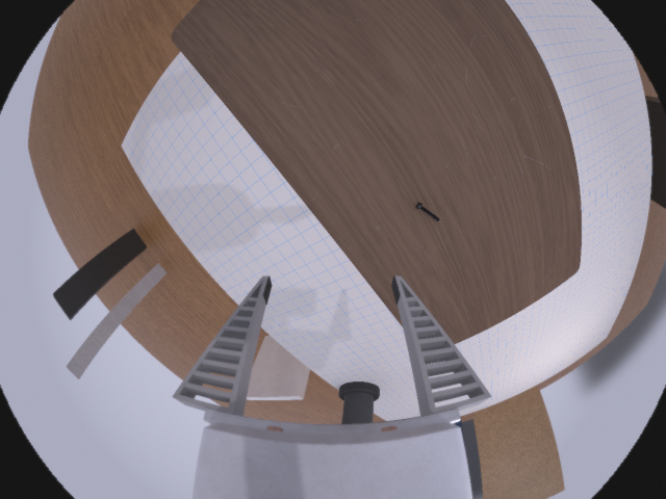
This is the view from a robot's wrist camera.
Input: Lateral offset direction of the bolt located at (427, 211) relative to the TCP: left or right?
Output: right
Input: Is pixel (374, 133) less than 20 centimetres away from the gripper tips or not? True or false?
Output: True.
Input: How far is it from the fingertips to pixel (341, 267), in centimetres? Just the number.
Output: 13.2
